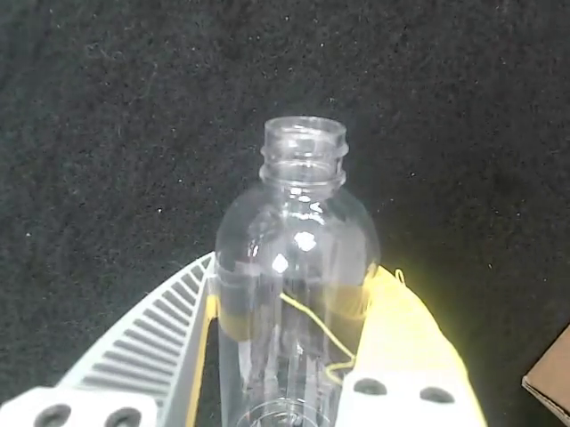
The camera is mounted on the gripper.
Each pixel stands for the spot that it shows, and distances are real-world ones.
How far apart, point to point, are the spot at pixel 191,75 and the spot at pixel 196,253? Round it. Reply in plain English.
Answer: I get 0.06 m.
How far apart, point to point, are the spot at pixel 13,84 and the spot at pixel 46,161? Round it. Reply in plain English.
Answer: I get 0.03 m.
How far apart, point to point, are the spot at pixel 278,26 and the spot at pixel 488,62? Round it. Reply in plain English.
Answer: I get 0.08 m.
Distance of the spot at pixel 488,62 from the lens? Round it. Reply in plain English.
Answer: Around 0.15 m.
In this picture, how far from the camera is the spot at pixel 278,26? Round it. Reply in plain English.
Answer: The spot at pixel 278,26 sits about 0.14 m away.
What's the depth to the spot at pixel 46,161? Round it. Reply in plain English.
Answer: The camera is 0.14 m from the spot at pixel 46,161.
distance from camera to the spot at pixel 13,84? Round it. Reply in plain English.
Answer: The camera is 0.14 m from the spot at pixel 13,84.
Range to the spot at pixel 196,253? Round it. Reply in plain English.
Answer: 0.15 m, roughly.
